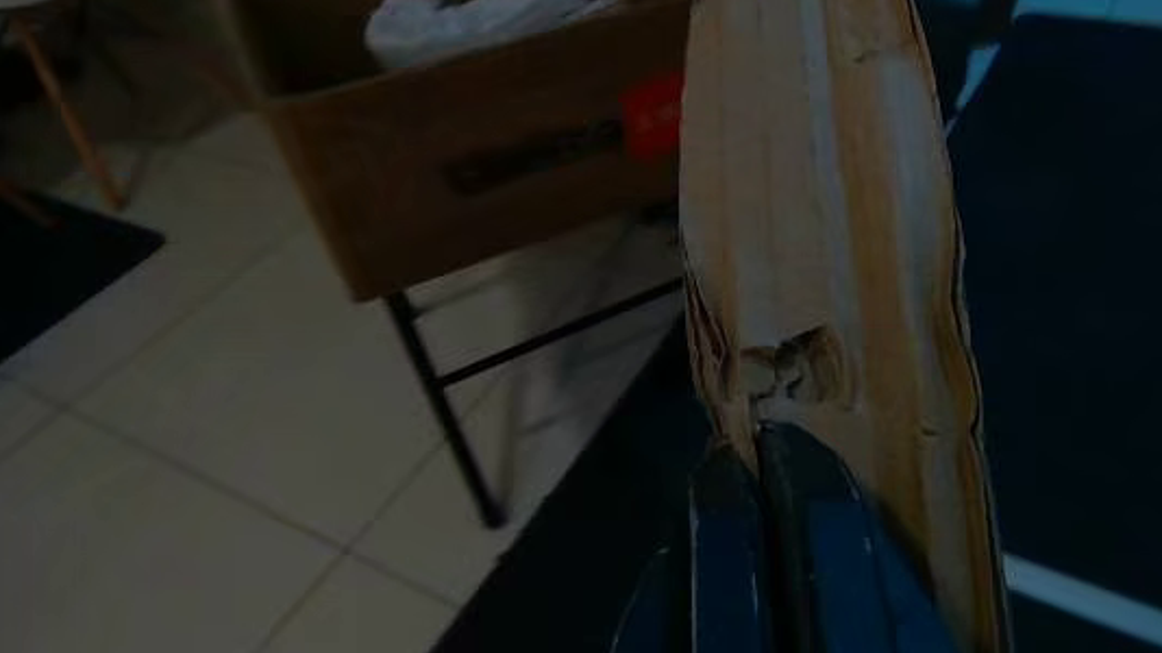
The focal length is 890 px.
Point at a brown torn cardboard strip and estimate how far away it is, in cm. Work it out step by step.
Location: (814, 188)
Opposite edges: (694, 372), (967, 332)
Size in pixels = √((967 − 694)² + (372 − 332)²) = 276 px
Physical size ≈ 3.8 cm
Distance from the camera = focal length × physical size / size in pixels = 890 × 3.8 / 276 = 12.3 cm
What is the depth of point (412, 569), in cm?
95.2
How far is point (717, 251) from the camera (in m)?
0.13
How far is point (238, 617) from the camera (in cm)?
93.9
